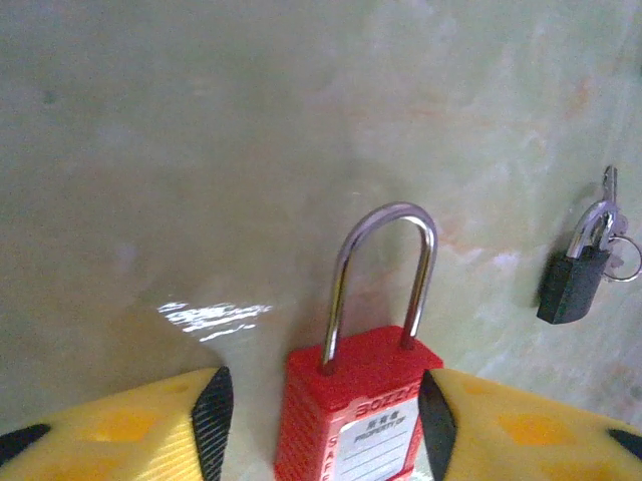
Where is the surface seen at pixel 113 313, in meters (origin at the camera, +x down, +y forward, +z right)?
(0.014, 0.074, -0.039)

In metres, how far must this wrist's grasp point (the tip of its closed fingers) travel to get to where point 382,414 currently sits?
0.02

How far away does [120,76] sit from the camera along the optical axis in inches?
2.39

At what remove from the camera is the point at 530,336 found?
0.583ft

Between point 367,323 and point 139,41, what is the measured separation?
0.09 meters

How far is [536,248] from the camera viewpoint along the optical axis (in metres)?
0.15

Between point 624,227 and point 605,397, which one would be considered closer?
point 624,227

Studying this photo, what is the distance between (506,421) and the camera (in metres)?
0.07

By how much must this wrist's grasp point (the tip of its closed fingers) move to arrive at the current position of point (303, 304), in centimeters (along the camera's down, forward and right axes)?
(-1.4, 0.3, -0.5)

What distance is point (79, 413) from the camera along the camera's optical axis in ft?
0.22

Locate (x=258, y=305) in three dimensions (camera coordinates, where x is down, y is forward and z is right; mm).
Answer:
(15, 91, -14)

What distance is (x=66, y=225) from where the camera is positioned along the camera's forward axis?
0.06m

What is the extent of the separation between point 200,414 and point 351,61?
0.07 metres

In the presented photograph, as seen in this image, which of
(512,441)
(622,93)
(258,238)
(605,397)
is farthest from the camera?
(605,397)

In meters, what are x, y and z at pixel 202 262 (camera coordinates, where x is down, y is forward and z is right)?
(0.004, 0.079, -0.024)

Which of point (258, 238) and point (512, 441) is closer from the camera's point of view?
point (512, 441)

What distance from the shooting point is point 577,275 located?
0.15 meters

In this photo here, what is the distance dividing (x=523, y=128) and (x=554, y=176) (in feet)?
0.10

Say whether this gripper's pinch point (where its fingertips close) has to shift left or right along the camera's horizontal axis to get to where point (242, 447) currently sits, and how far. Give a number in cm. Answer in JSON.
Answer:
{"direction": "left", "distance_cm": 2.2}

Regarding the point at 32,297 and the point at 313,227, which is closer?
the point at 32,297

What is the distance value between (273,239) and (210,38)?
40 millimetres

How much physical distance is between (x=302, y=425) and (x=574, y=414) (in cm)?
5.8

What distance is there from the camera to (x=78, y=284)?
0.07m

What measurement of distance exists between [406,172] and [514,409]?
0.06 metres

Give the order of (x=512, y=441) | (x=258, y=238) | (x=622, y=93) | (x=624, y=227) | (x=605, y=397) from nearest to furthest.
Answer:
(x=512, y=441)
(x=258, y=238)
(x=622, y=93)
(x=624, y=227)
(x=605, y=397)

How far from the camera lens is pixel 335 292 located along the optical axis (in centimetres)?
8.9

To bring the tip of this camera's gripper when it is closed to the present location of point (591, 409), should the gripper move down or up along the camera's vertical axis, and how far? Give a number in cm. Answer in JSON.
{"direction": "down", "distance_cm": 9.3}
